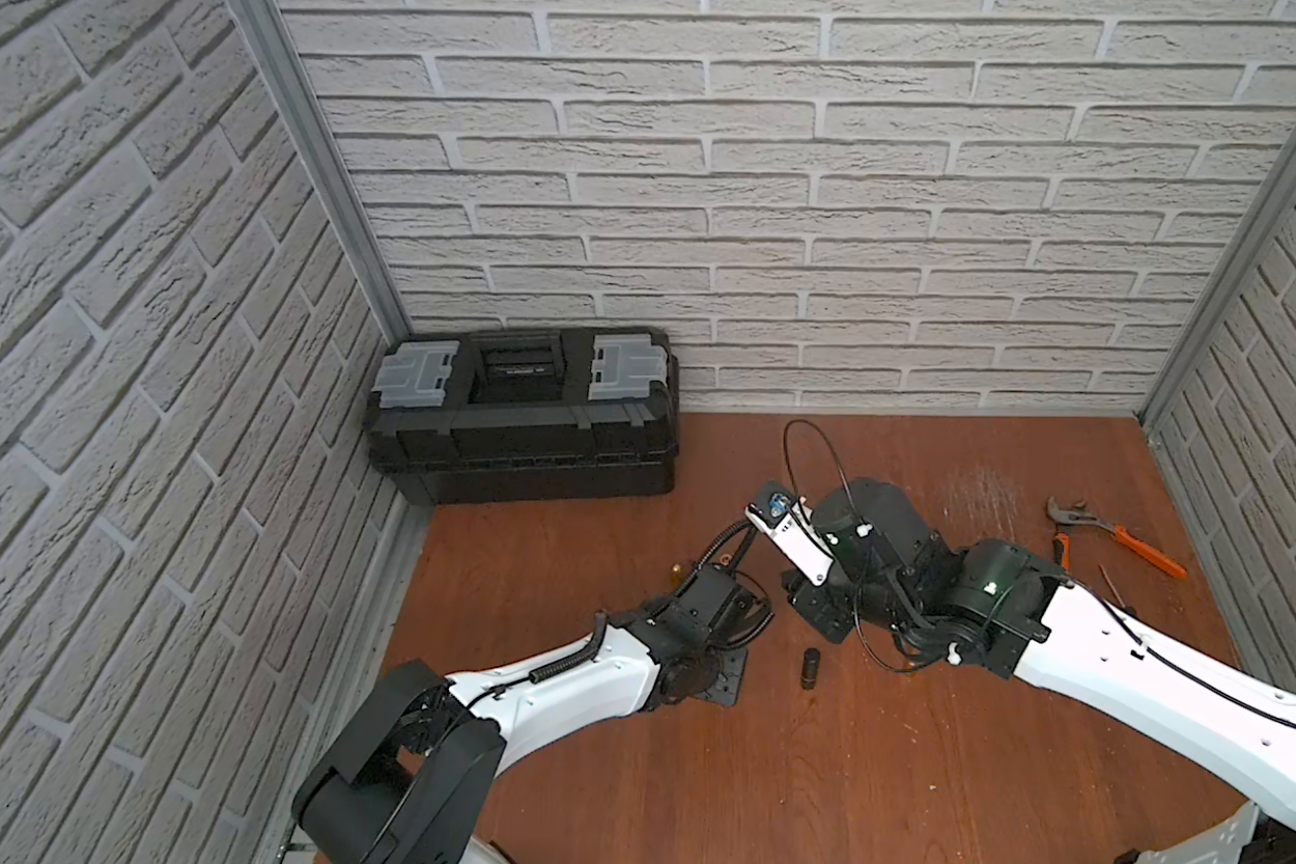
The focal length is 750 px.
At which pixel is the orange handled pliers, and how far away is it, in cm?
(1061, 519), 108.9 cm
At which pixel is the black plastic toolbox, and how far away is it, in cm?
(441, 415), 97.9 cm
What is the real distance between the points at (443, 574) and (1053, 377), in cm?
98.1
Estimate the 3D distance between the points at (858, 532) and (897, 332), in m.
0.706
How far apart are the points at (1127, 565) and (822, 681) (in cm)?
47.1
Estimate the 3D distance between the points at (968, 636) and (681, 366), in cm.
81.2
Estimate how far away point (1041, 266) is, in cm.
106.7
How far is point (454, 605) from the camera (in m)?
1.004
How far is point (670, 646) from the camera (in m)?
0.638
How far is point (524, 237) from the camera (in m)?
1.033
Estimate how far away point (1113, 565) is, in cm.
104.8
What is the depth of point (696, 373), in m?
1.213
